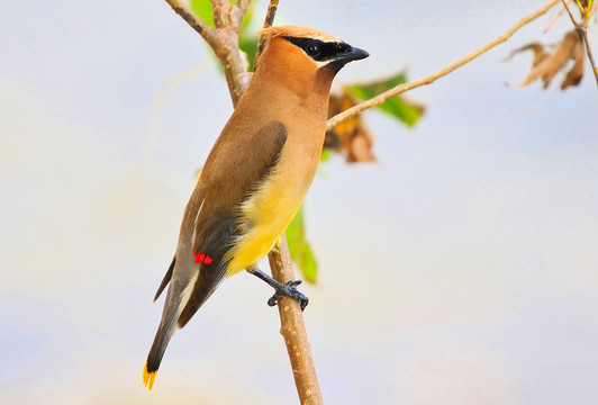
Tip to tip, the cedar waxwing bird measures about 0.155 m.
